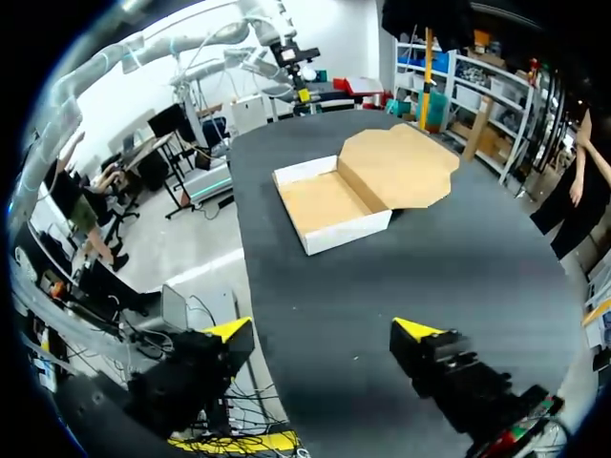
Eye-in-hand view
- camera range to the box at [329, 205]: 367 millimeters
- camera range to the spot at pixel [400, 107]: 2176 millimeters
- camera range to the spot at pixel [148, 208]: 1844 millimeters
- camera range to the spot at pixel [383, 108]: 2768 millimeters
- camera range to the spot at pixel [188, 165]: 2233 millimeters
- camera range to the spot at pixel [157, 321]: 677 millimeters
